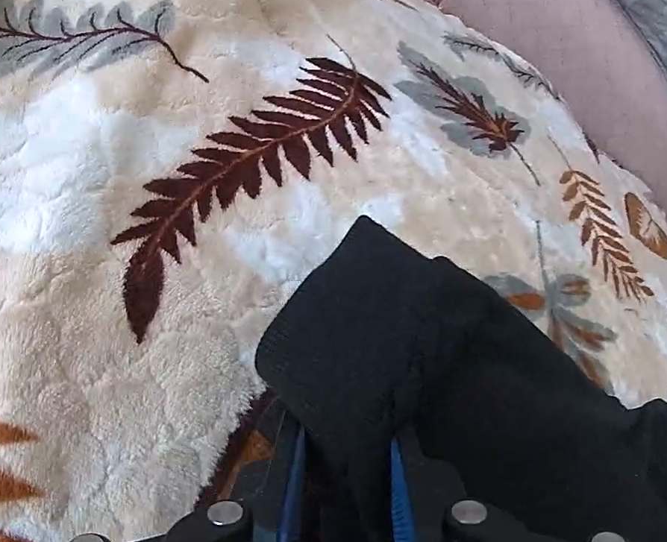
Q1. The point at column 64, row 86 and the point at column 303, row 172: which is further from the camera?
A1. It would be the point at column 303, row 172.

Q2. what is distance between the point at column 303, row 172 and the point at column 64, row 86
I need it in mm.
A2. I get 118 millimetres.

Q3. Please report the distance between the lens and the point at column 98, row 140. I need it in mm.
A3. Close to 155 millimetres.

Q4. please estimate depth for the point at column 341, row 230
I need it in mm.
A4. Roughly 210 millimetres from the viewpoint.

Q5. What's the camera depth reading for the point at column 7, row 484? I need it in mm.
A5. I'd say 95 millimetres.

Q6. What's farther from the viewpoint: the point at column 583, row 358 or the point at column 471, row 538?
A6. My answer is the point at column 583, row 358.

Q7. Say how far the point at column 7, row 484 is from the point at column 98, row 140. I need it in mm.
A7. About 124 millimetres, straight-line.

